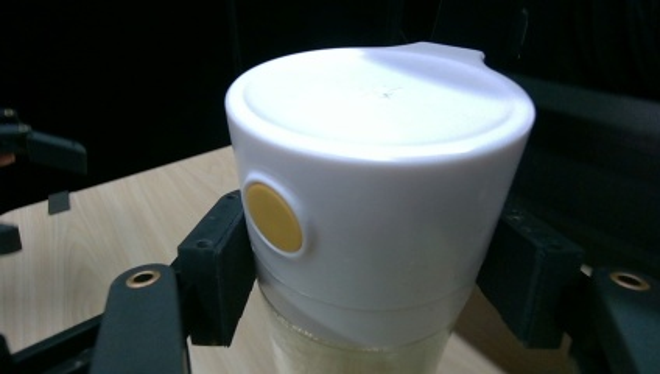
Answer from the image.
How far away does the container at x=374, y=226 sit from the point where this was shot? 0.06m
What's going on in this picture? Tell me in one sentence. A container with a white top and a yellow oval on its side stands between the black jaws of a gripper, with a pale surface and a dark background behind it.
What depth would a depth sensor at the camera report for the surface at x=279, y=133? 0.06m
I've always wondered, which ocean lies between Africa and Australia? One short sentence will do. The Indian Ocean lies between Africa and Australia.
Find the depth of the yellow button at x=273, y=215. 0.06m
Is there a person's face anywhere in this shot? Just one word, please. No
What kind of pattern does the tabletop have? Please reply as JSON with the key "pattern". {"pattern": "wood grain"}
